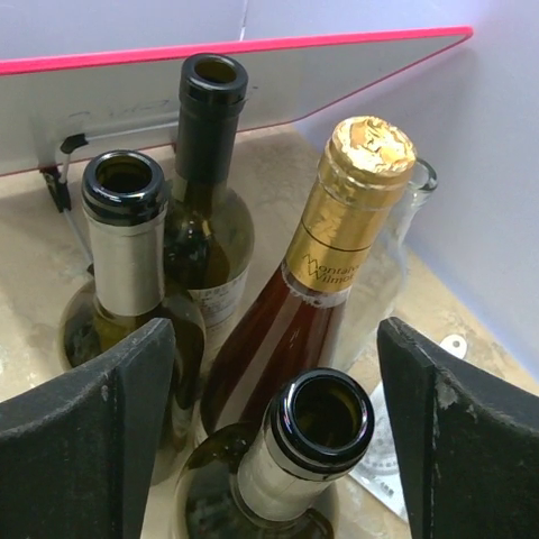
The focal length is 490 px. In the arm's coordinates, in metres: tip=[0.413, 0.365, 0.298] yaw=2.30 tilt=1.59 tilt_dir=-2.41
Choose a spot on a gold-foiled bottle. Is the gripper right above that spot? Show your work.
Gold-foiled bottle: pixel (280, 343)
Going straight down, the gripper lands at: (235, 438)
Offset right in the picture ≈ 0.014 m
Offset up in the picture ≈ 0.031 m
Picture right, in the arm's axes = (cos(yaw), sin(yaw)) = (cos(2.30), sin(2.30)) = (-0.666, 0.746)
Picture up, in the arm's axes = (-sin(yaw), cos(yaw)) = (-0.746, -0.666)
Move = offset right · picture right + offset up · picture up = 0.014 · (-0.666, 0.746) + 0.031 · (-0.746, -0.666) = (-0.032, -0.010) m
Goal = tip + move = (0.413, 0.365) + (-0.032, -0.010) = (0.381, 0.355) m
Distance to move = √((-0.032)² + (-0.010)²) = 0.034 m
Lined up (within 0.02 m)? 0.034 ≥ 0.02, so no
